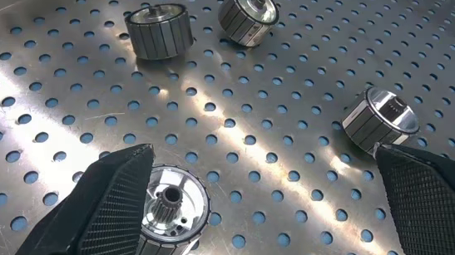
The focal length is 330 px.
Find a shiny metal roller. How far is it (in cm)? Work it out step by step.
Location: (379, 117)
Edge pixels: (351, 138), (404, 102)
Size in the image = √((404 - 351)² + (138 - 102)²) = 64 px
True size ≈ 3.7 cm
Depth = focal length · true size / size in the image = 330 · 3.7 / 64 = 19.1 cm
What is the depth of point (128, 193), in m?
0.082
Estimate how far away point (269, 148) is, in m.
0.192
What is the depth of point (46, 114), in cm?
17.8
